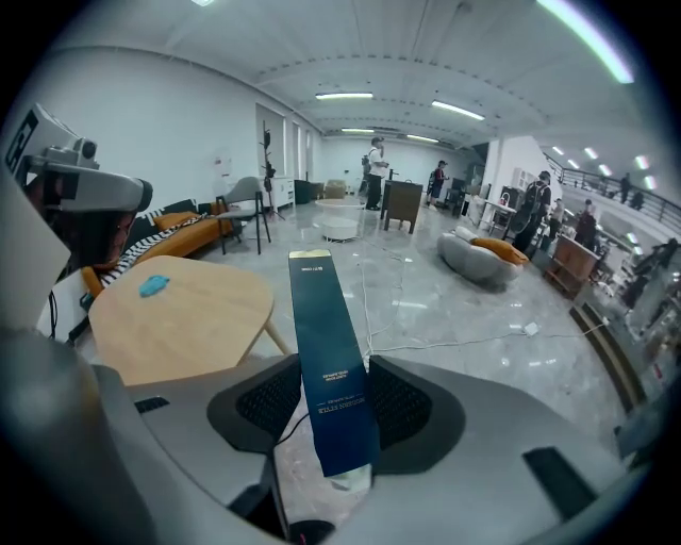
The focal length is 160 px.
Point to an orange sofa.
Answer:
(182, 240)

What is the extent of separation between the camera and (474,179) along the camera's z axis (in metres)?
4.075

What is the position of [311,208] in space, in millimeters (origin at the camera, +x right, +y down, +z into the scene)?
(-613, -1706, 3794)

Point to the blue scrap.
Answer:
[154,283]

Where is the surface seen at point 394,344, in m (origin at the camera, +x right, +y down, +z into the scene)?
(0.310, 0.361, 0.789)

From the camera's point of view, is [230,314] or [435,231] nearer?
[230,314]

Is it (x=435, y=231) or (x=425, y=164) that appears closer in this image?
(x=435, y=231)

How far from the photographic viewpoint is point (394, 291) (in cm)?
116.8

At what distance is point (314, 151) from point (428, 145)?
13.800 feet

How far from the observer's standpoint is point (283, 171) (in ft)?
12.772

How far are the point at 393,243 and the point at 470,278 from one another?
99.9cm

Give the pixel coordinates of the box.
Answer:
(328, 362)

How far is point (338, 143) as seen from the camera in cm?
488.0

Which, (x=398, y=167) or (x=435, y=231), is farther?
(x=398, y=167)

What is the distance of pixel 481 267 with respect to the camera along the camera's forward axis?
1.118 m

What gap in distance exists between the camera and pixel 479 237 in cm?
112.5

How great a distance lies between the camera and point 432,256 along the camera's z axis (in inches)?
68.18

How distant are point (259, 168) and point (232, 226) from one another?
2.103m

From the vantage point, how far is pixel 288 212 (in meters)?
3.405

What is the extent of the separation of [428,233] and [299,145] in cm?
487.1

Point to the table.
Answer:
(182, 314)
